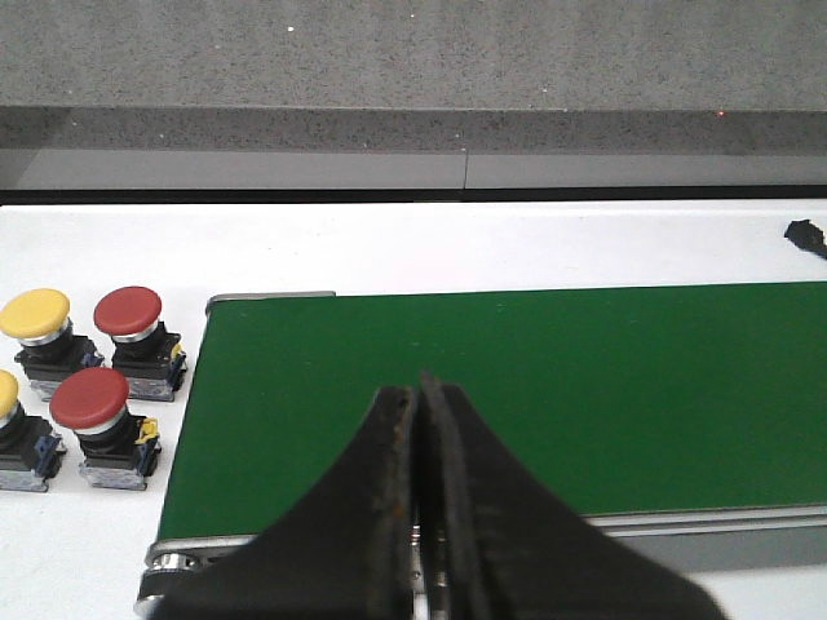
- Pulling the red button @ (127, 310) toward the side edge of the photo it's closest to: right or left?
A) right
B) left
- B
- Of the two sideways gaps around the yellow button @ (35, 313), is the gap to the left border the larger one?
A) no
B) yes
- A
- Splitting the image down the middle, would the left piece hold more or less of the yellow button @ (35, 313) than the right piece?
A) more
B) less
- A
